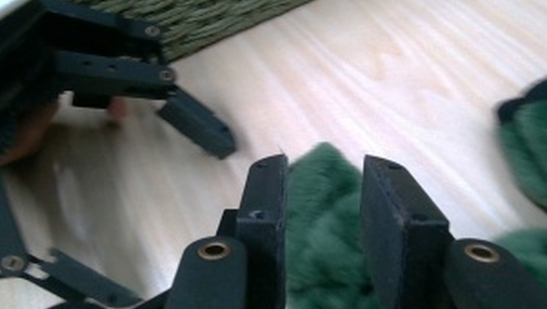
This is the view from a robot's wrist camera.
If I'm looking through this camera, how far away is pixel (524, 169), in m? about 0.17 m
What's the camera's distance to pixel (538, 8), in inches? about 9 in
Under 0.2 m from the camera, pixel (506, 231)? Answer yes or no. yes
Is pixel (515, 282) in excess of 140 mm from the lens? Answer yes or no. no
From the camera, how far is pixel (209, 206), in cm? about 20 cm
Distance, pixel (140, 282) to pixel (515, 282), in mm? about 161 mm
